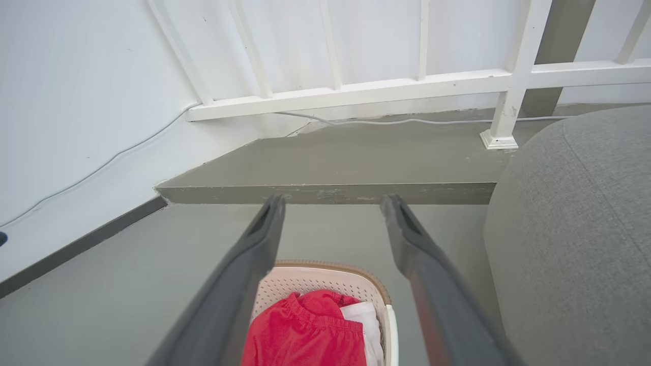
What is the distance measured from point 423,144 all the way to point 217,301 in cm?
70.2

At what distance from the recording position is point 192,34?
64.2 cm

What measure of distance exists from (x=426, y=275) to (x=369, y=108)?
0.82 m

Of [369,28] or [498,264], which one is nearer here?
[498,264]

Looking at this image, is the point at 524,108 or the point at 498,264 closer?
the point at 498,264

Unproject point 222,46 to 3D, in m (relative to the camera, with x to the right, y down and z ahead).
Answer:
(-0.300, -0.384, 0.700)

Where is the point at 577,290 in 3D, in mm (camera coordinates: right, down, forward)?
(208, 92, 197)

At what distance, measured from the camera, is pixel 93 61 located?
0.56m

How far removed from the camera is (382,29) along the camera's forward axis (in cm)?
70.6

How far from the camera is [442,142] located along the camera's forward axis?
0.68m

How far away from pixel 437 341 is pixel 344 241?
0.54m

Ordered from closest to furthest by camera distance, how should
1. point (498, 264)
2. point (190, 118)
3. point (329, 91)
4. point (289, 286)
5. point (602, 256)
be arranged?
point (602, 256)
point (498, 264)
point (289, 286)
point (329, 91)
point (190, 118)

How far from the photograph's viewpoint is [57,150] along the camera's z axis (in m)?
0.60

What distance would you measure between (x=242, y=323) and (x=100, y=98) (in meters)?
0.81

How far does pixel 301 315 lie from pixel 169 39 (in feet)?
2.29

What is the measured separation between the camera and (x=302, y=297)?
43.4cm

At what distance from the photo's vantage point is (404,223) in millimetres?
89

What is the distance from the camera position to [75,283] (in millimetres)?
656

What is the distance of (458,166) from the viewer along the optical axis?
1.956ft

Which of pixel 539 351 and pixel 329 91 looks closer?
pixel 539 351

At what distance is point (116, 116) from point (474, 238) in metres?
0.93

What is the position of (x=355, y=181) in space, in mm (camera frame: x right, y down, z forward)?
(73, 1, 629)

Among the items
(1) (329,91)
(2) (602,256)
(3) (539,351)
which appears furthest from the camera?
(1) (329,91)
